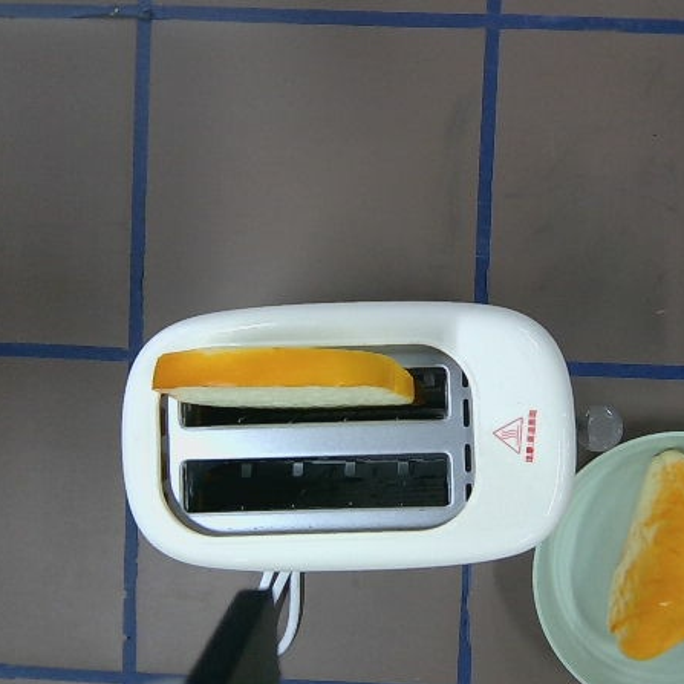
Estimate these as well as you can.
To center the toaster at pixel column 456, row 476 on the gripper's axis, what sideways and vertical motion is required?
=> Left 0.2 cm; down 2.4 cm.
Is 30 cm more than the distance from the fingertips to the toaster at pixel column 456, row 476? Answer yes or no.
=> Yes.
